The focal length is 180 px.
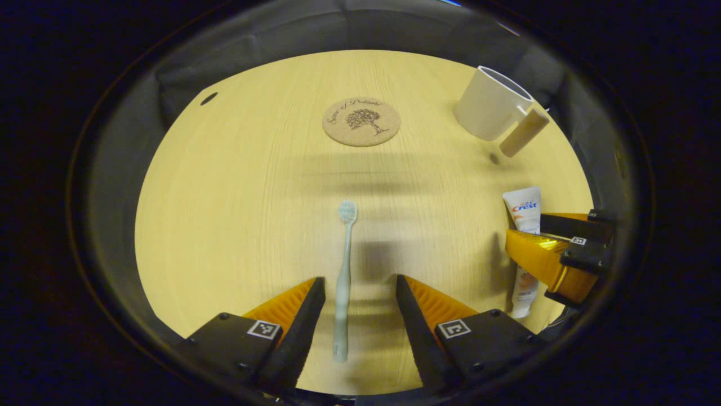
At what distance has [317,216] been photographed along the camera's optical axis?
18.0 cm

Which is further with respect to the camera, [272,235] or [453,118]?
[453,118]

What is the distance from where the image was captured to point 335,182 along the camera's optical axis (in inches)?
7.48

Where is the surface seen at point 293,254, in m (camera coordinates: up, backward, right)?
(-0.056, -0.170, -0.069)

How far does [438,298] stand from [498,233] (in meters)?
0.131

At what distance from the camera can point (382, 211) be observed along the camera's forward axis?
0.181 metres

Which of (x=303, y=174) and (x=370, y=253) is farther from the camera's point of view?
(x=303, y=174)

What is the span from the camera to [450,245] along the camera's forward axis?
6.67 inches

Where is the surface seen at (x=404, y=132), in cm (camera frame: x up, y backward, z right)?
(10.6, -20.7, 5.5)

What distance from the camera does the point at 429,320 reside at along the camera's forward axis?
0.272 ft

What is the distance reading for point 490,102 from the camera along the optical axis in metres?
0.138

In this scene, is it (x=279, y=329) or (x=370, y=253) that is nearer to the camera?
(x=279, y=329)

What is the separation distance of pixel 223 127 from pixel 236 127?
0.041 metres

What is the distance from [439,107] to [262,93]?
32.3 cm

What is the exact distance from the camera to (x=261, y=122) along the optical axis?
0.723 ft

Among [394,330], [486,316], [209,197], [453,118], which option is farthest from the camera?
[453,118]

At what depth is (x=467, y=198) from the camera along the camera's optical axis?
0.598 ft

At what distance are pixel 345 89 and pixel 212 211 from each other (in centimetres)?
29.0

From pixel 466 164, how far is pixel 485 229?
0.093m

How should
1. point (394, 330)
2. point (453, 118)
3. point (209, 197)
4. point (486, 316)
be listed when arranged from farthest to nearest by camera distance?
1. point (453, 118)
2. point (209, 197)
3. point (394, 330)
4. point (486, 316)

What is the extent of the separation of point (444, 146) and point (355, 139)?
0.371ft

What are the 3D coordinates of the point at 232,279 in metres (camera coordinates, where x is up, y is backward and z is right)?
(-0.101, -0.160, -0.157)

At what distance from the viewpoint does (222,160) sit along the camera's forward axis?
204mm
